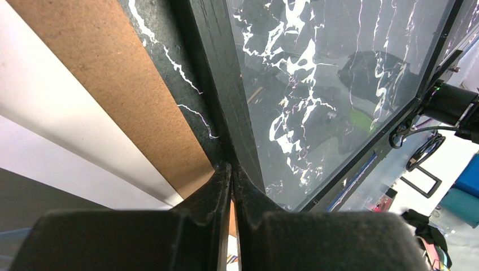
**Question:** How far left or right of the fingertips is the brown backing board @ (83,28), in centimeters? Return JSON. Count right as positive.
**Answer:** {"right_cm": -5}

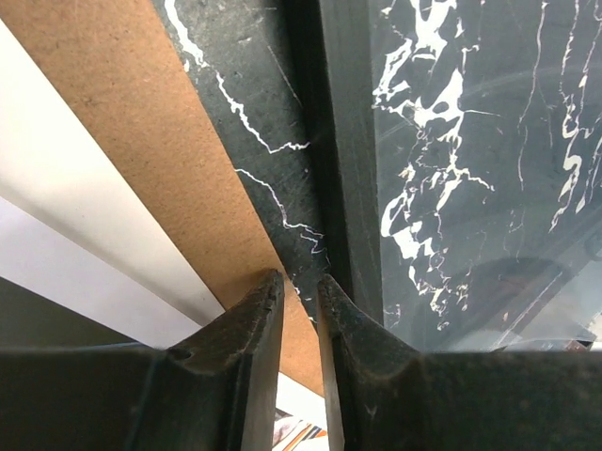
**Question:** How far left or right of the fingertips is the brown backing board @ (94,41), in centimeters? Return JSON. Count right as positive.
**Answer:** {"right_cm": -4}

